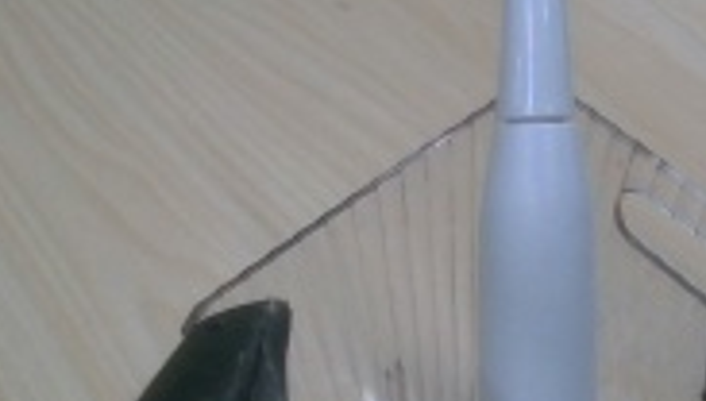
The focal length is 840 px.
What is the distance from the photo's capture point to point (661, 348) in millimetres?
178

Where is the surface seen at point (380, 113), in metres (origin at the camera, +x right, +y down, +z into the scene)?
(0.012, -0.034, 0.348)

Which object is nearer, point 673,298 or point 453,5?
point 673,298

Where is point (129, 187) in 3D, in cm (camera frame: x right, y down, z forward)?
(-8.4, -0.4, 33.0)

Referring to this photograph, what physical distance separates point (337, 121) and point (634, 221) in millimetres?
194

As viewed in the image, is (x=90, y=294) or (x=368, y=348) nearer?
(x=368, y=348)

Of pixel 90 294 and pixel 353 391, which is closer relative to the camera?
pixel 353 391

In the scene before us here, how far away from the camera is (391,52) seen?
375 millimetres

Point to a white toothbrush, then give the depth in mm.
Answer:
[534,364], 151 mm

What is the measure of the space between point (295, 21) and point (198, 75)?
53 millimetres

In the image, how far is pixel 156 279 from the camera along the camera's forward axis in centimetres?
29.8

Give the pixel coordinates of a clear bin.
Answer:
(657, 333)

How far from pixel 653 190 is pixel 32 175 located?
0.836 ft

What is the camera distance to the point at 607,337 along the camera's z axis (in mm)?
191

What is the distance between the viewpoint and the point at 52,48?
394 millimetres

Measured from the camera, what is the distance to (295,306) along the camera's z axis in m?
0.169

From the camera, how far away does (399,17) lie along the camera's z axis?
39.1 centimetres

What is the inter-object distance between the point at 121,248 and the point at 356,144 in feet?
0.321

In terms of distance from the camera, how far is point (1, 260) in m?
0.310
